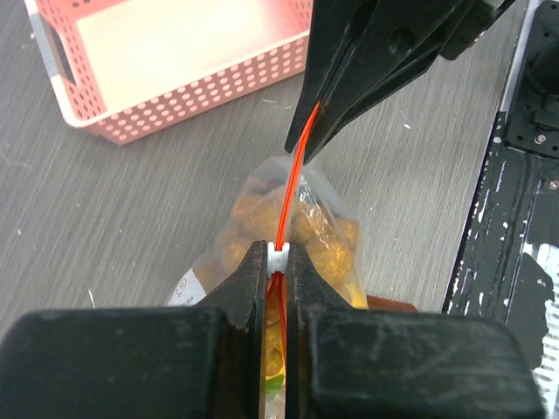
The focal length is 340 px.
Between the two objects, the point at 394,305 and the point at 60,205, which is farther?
the point at 60,205

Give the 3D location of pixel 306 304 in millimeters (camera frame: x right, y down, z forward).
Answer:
(6, 23, 83)

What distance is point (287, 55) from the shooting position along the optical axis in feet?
1.219

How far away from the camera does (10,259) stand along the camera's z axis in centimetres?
39.9

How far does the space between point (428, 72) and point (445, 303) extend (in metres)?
0.278

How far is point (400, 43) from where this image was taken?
4.32 inches

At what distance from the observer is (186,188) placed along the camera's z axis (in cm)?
40.6

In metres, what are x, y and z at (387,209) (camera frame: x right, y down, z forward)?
(0.124, -0.001, 0.395)

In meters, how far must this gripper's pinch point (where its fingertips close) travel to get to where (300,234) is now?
0.033

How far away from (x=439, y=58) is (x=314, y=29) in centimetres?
37.8

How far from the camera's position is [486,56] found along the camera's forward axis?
425mm

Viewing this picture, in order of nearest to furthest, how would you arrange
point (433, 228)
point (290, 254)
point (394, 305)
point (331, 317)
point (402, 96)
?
1. point (331, 317)
2. point (290, 254)
3. point (394, 305)
4. point (433, 228)
5. point (402, 96)

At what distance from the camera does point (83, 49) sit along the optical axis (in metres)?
0.433

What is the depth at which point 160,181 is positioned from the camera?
0.409m

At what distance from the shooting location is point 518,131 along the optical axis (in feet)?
1.305

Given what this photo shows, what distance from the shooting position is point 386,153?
0.407m

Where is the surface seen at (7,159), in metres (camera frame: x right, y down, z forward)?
(-0.339, -0.064, 0.420)

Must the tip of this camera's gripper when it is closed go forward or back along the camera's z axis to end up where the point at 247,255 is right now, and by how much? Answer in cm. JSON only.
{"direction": "back", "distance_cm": 2.0}

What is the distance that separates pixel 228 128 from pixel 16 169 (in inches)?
10.53

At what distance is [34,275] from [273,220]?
1.185 ft

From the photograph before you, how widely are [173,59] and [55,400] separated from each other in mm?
469

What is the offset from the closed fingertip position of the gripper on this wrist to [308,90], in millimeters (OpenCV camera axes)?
(14, -67, -8)

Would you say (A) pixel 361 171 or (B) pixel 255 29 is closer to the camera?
(A) pixel 361 171

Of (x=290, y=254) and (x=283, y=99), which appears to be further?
(x=283, y=99)

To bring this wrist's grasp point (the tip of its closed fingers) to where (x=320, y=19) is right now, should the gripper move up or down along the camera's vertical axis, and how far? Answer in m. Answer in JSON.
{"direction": "up", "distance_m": 0.084}

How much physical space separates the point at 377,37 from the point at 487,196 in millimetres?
354

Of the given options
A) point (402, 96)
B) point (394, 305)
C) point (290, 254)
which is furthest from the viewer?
point (402, 96)
